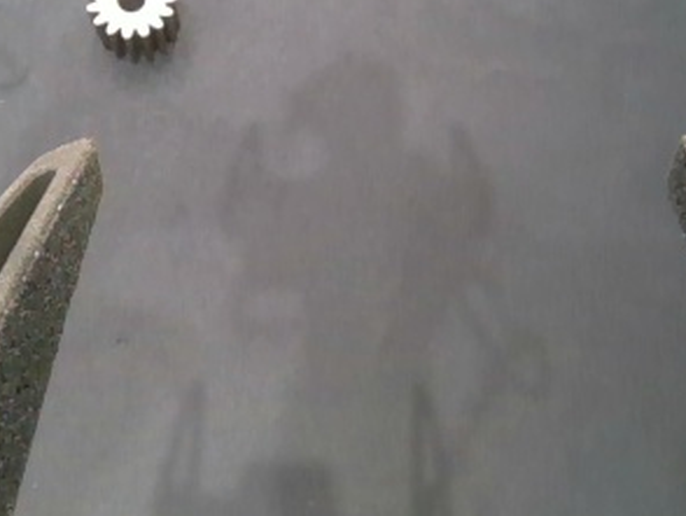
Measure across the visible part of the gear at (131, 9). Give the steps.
Physical span ≈ 4.3 cm
Edge pixels: (89, 9), (178, 9)
Span in pixels = 178 - 89 = 89 px
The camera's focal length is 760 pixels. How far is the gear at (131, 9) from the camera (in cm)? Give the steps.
Depth = focal length · physical span / span in pixels = 760 · 4.3 / 89 = 36.7 cm
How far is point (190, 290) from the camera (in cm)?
35.6
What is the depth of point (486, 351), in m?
0.36
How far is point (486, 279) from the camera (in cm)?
36.8
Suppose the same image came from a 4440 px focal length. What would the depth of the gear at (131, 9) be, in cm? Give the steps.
Depth = focal length · physical span / span in pixels = 4440 · 4.3 / 89 = 214.5 cm
